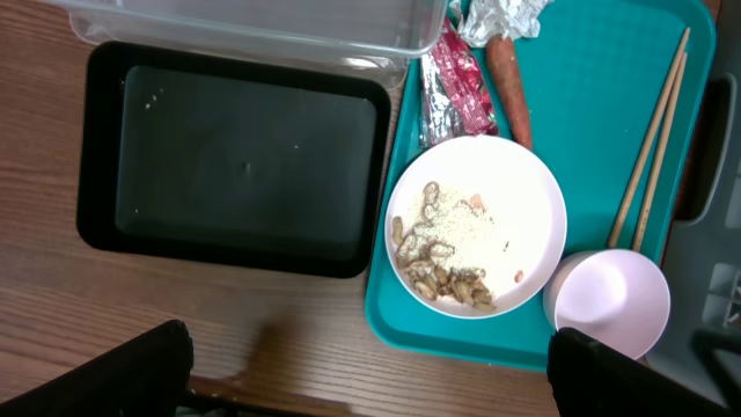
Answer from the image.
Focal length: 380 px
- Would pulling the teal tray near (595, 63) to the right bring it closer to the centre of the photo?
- no
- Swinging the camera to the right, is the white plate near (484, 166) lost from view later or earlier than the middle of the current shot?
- later
